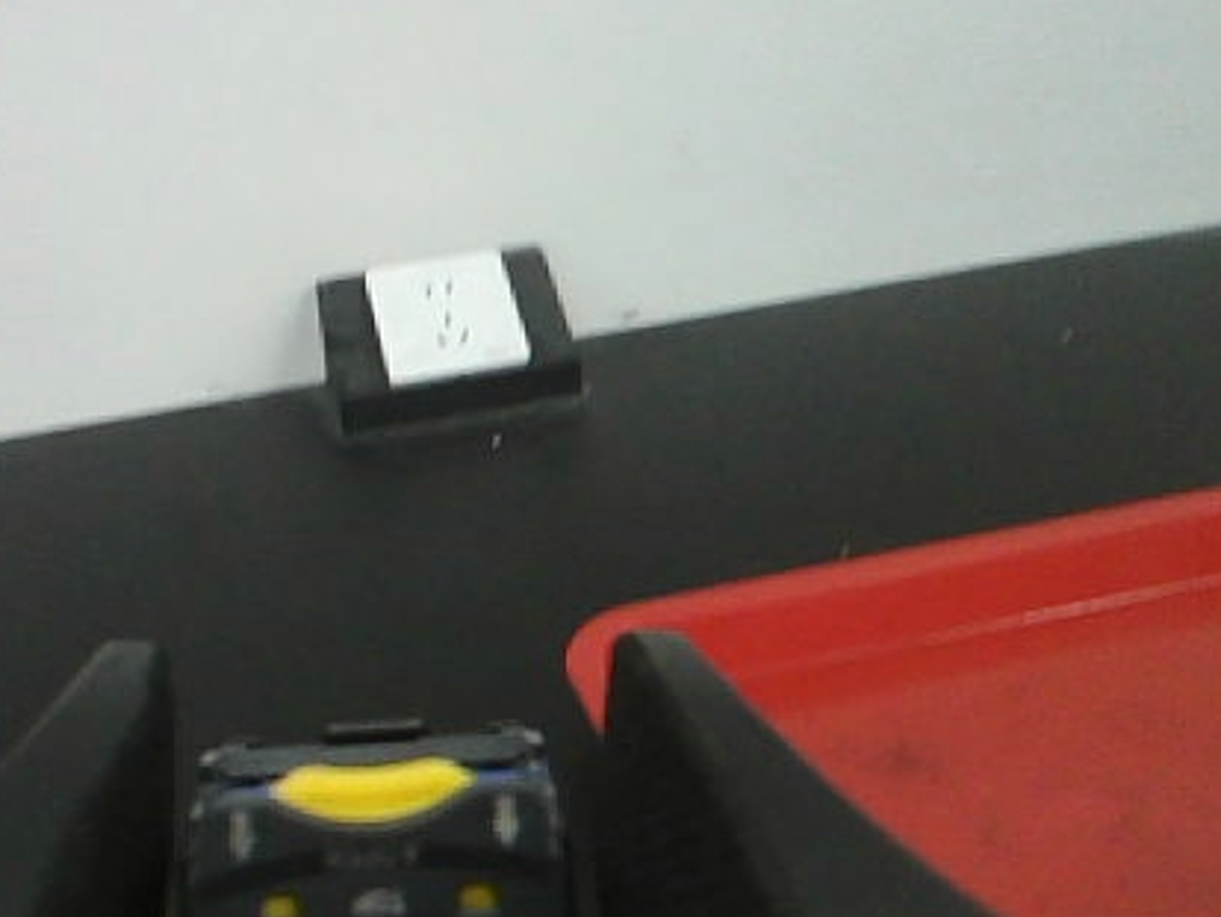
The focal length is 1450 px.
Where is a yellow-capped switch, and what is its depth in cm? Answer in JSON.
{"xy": [408, 788], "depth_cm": 10.7}
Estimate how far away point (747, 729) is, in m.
0.10
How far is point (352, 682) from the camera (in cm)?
63.2
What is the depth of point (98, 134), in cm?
86.7
